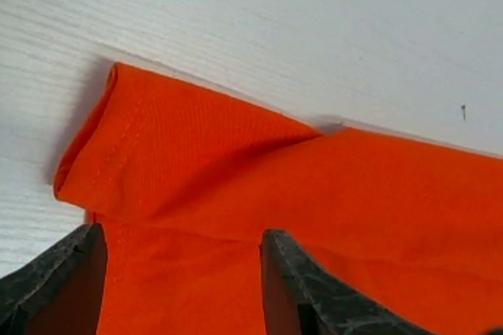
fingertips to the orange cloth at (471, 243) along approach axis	4 inches
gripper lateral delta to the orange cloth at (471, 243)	7 inches to the right
